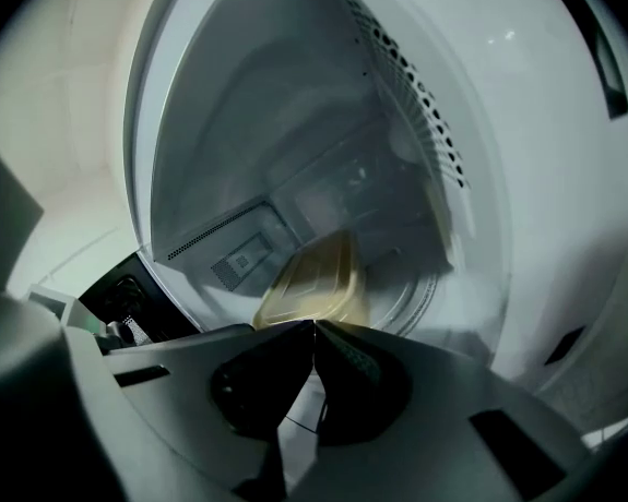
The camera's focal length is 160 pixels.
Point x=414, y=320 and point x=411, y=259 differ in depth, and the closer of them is point x=414, y=320.
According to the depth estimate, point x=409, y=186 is 23.6 centimeters from the camera.
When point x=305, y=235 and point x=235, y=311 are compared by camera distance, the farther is point x=305, y=235.
